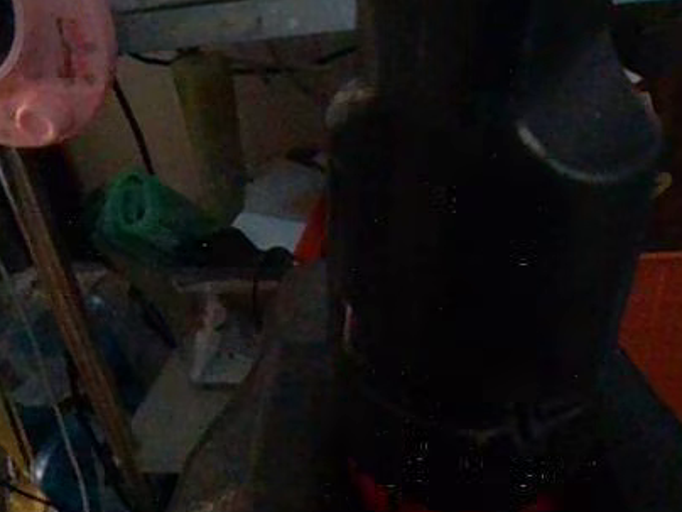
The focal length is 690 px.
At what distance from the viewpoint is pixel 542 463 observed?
5.6 cm

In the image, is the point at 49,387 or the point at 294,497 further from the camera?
the point at 49,387

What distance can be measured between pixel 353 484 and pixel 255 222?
0.55 meters

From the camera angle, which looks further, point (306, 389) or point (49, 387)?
point (49, 387)

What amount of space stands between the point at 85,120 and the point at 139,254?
208 mm

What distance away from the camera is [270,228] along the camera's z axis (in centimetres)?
59.7

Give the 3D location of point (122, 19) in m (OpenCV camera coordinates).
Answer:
(-0.124, -0.135, 0.401)

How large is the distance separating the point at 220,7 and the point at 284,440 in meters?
0.37

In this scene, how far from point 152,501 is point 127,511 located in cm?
3.8

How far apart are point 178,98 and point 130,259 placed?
0.20m

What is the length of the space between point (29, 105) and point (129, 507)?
43.5 cm

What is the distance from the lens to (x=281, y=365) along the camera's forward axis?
66 millimetres

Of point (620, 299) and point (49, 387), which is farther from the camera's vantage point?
point (49, 387)

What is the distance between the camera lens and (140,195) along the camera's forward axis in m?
0.57

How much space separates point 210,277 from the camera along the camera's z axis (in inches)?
24.72

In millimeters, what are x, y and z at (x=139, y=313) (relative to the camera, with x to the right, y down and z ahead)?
(-212, 61, 736)

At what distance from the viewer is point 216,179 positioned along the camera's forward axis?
2.423ft

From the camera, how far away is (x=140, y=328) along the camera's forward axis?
0.74 metres

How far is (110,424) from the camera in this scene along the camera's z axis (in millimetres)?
610

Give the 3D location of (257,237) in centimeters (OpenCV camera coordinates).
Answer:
(-7.2, -1.6, 60.2)

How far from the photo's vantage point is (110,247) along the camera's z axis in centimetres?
58.3
